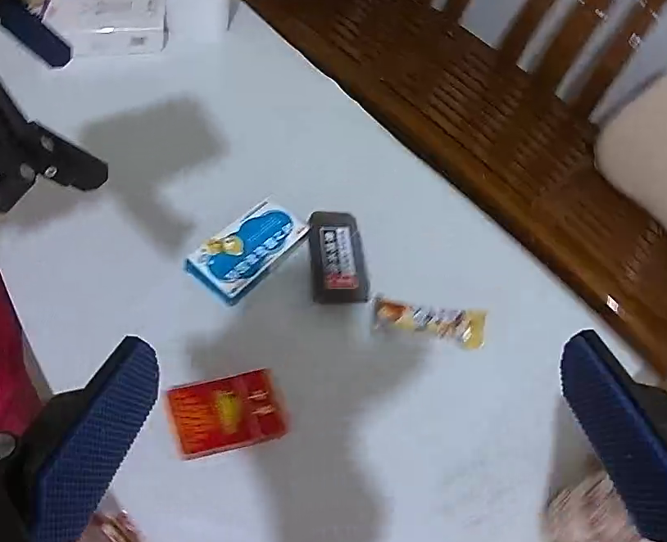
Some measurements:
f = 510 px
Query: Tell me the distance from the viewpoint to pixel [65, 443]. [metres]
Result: Pixel [65, 443] sits about 0.078 metres away.
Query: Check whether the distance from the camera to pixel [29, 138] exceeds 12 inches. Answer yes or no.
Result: no
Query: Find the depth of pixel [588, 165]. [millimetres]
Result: Somewhere near 1057 millimetres.
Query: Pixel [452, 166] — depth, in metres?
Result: It's about 0.924 metres away.
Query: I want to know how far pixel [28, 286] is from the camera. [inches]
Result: Pixel [28, 286] sits about 16.6 inches away.
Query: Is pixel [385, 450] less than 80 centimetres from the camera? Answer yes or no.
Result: yes
